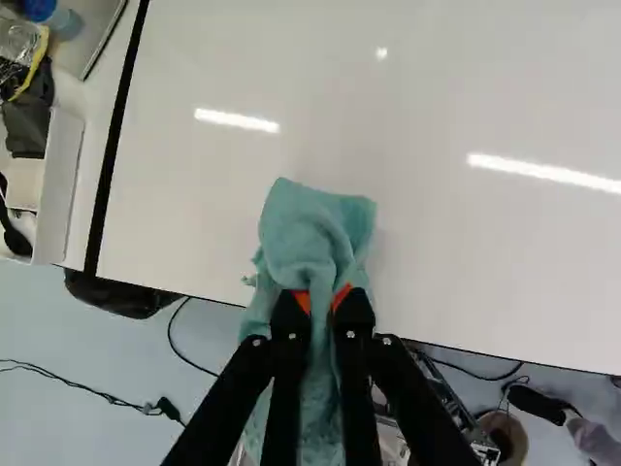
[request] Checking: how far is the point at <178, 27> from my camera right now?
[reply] 31.2 centimeters
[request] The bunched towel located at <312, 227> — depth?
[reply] 14.4 centimeters
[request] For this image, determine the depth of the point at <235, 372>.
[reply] 10.7 centimeters
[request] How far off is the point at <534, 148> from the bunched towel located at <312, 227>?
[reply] 30.1 centimeters
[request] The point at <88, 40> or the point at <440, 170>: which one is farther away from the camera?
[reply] the point at <88, 40>
